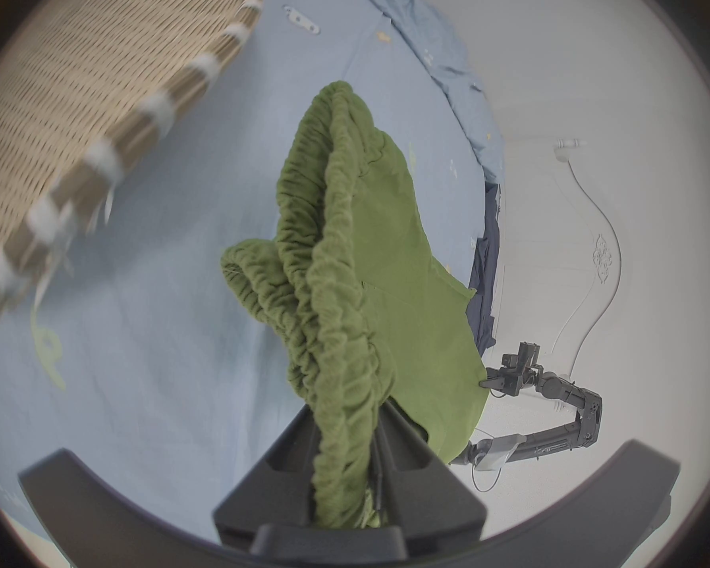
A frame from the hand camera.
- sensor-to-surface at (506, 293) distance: 36 inches
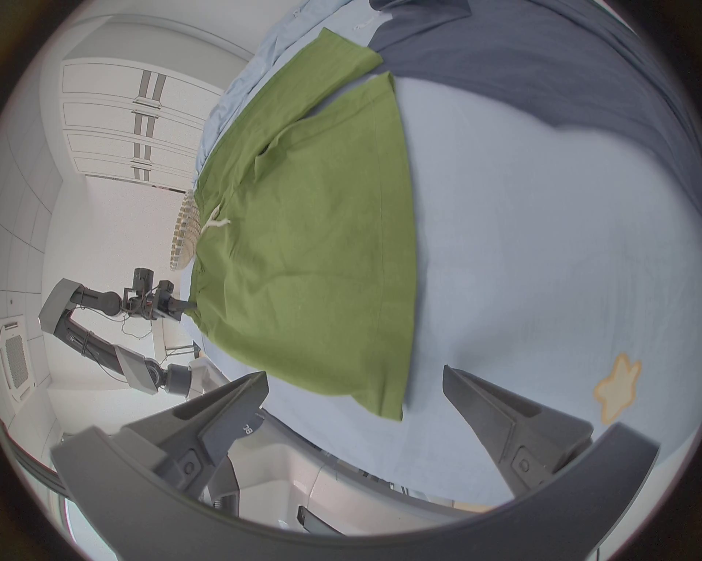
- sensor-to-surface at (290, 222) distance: 7 inches
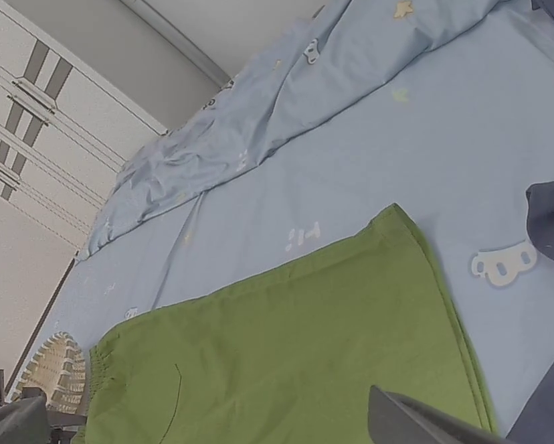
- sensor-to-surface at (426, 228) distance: 12 inches
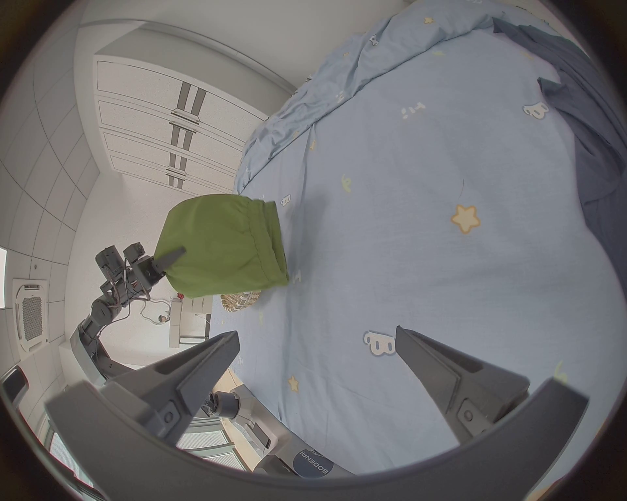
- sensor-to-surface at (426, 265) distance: 8 inches
